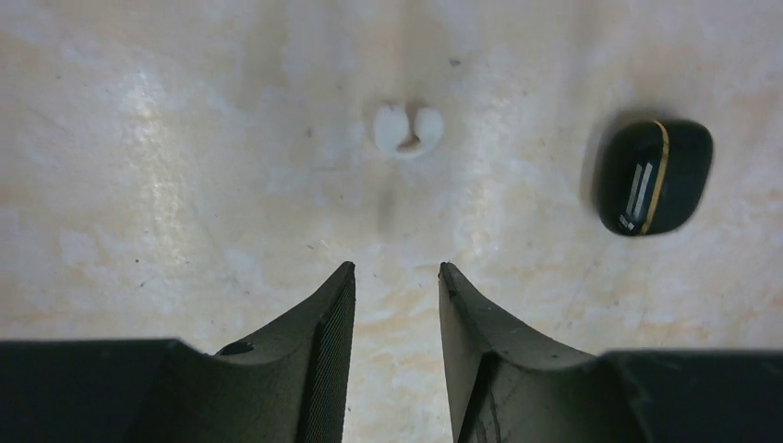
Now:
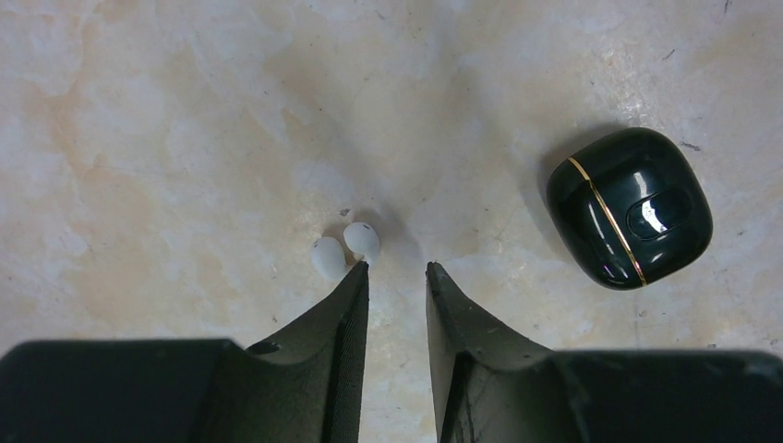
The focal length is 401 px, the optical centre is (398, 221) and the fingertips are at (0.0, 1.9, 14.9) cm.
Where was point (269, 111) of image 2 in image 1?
out of view
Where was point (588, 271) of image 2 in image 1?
[601, 214]
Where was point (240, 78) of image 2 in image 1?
out of view
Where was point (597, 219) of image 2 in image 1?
[650, 175]
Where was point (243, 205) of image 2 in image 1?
out of view
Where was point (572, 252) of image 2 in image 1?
[592, 195]
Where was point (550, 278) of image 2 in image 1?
[563, 209]
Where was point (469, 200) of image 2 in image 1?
[556, 113]
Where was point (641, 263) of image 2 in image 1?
[650, 220]
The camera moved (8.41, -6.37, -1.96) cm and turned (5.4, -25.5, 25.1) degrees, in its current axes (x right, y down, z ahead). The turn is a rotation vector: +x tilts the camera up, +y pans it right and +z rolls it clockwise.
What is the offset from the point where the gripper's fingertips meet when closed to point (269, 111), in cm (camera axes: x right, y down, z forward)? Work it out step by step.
In image 1: out of view, so can't triangulate
Estimated depth ~ 15.4 cm
Right of the camera = (x - centre x) * depth / focal length = (269 - 398) * 15.4 / 401 = -5.0 cm
Down from the camera = (y - centre y) * depth / focal length = (111 - 221) * 15.4 / 401 = -4.2 cm
Offset = (right, down, depth) - fingertips = (-5.0, -4.2, 15.4) - (0.0, 1.9, 14.9) = (-5.0, -6.1, 0.5) cm
Is that point where the fingertips would close? no
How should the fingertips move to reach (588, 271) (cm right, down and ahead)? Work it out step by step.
In image 1: (601, 214)
Lens distortion: small
Without the rotation = (601, 214) rotated by (-5.4, 25.5, -25.1) degrees = (877, 84)
Shift in x = 877 - 588 = 289 px
Pixels from centre = 877 - 398 = 479 px
Depth = (focal length * move right - pixels from centre * move ahead) / shift = (401 * 8.41 - 479 * (-1.96)) / 289 = (3372.41 - (-938.84)) / 289 = 4311.25 / 289 = 14.9 cm
Right of the camera = (x - centre x) * depth / focal length = (588 - 398) * 14.9 / 401 = 7.1 cm
Down from the camera = (y - centre y) * depth / focal length = (271 - 221) * 14.9 / 401 = 1.9 cm
Offset = (right, down, depth) - fingertips = (7.1, 1.9, 14.9) - (0.0, 1.9, 14.9) = (7.1, 0.0, 0.0) cm
Is that point where the fingertips would close? no
